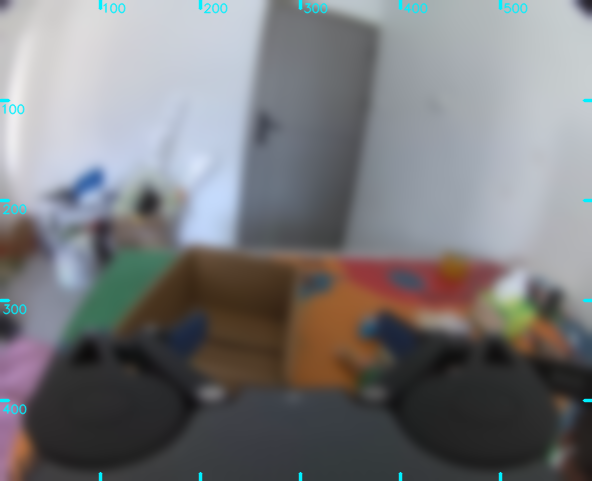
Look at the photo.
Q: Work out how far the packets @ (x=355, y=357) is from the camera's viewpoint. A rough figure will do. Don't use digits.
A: thirty-three centimetres
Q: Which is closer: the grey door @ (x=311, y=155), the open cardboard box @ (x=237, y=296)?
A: the open cardboard box
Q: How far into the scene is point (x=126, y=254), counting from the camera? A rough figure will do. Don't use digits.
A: fifty-one centimetres
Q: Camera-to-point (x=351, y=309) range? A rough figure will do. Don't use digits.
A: forty-six centimetres
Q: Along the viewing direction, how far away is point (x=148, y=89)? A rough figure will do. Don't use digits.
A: one hundred forty-seven centimetres
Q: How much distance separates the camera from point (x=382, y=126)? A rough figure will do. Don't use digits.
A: one hundred sixty-nine centimetres
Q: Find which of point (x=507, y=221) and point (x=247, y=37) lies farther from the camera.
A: point (x=247, y=37)
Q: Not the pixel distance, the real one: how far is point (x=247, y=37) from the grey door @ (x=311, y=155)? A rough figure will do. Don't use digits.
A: one hundred one centimetres
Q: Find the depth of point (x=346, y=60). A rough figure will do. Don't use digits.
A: one hundred sixty-eight centimetres
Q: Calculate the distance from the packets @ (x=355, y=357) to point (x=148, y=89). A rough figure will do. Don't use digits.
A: one hundred ninety-eight centimetres
